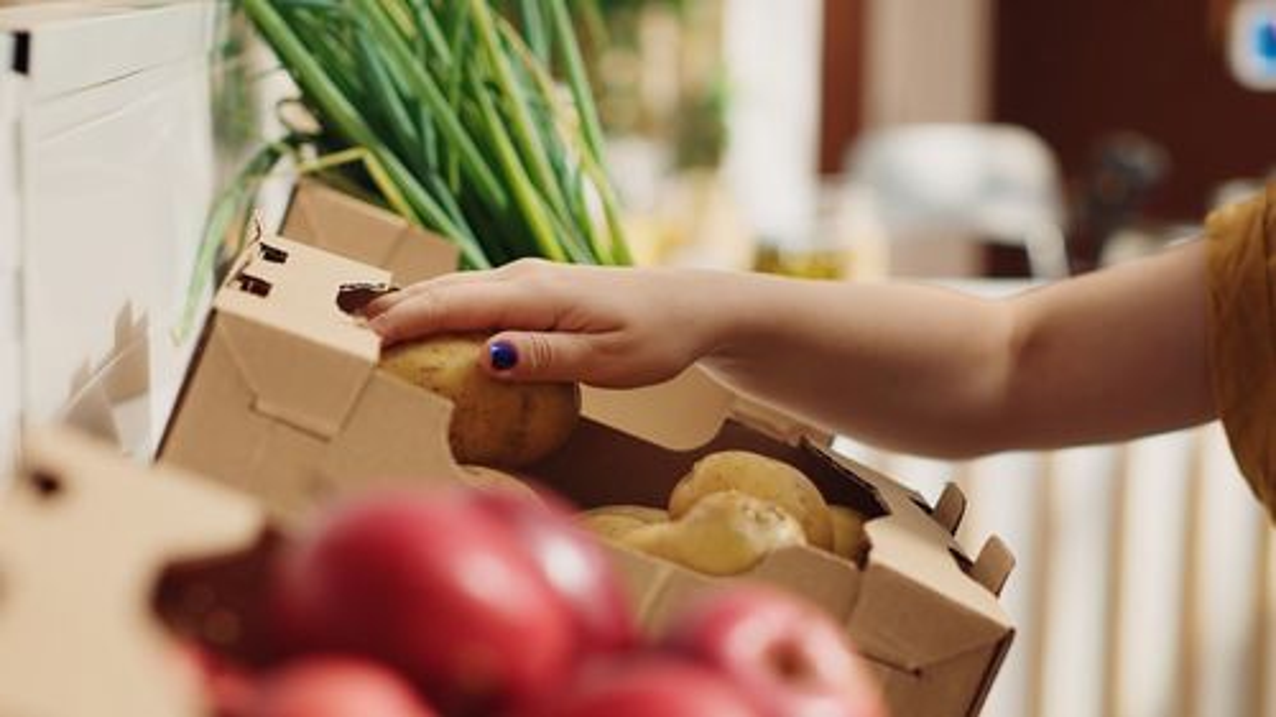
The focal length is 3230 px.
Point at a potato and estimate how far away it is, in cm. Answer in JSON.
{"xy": [488, 401], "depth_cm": 139.3}
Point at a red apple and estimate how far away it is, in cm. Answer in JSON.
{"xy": [427, 600], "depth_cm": 95.8}
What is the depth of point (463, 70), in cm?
179.2
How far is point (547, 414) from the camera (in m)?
1.428
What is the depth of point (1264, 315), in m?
1.690
